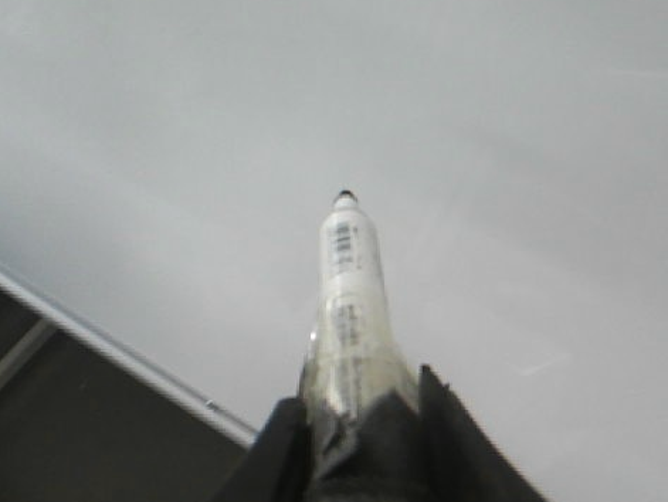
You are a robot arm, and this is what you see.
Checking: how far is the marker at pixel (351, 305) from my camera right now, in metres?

Approx. 0.16 metres

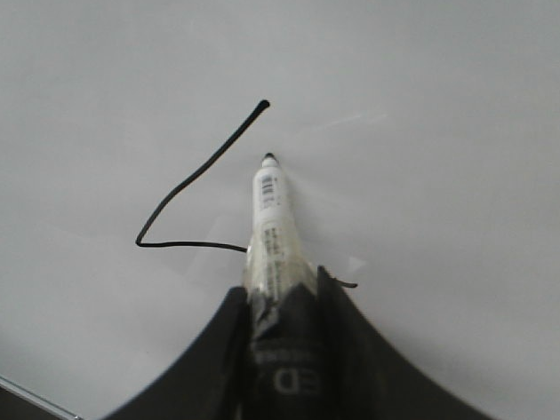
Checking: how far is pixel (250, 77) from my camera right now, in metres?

Approx. 0.19 metres

